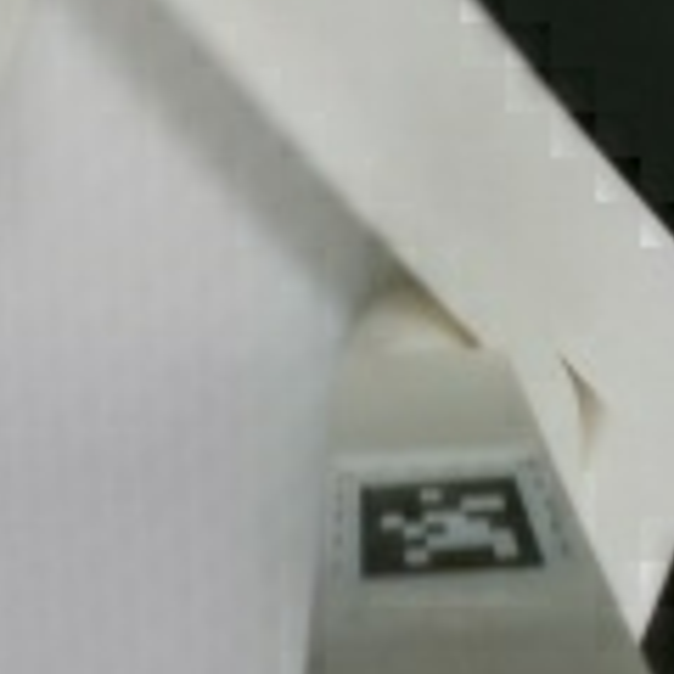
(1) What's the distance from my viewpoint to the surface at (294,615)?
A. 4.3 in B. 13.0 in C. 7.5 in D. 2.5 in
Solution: C
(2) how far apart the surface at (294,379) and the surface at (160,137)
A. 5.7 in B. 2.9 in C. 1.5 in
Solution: C
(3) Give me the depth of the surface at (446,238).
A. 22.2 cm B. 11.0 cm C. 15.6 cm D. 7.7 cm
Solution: C
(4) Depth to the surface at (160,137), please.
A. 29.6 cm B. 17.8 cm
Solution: B
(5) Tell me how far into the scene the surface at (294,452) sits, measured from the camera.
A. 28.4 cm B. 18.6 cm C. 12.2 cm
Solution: B
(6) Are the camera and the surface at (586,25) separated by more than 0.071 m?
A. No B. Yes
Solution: B
